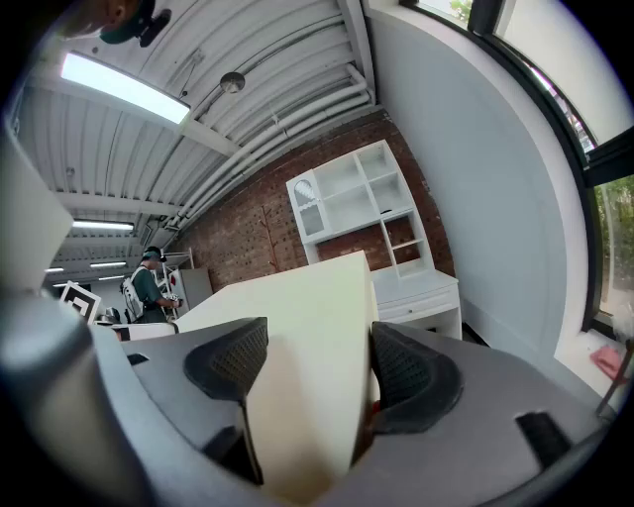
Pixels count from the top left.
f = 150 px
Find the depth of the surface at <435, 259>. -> 1.23 metres
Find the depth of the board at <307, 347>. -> 0.08 metres
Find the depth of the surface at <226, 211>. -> 2.22 metres
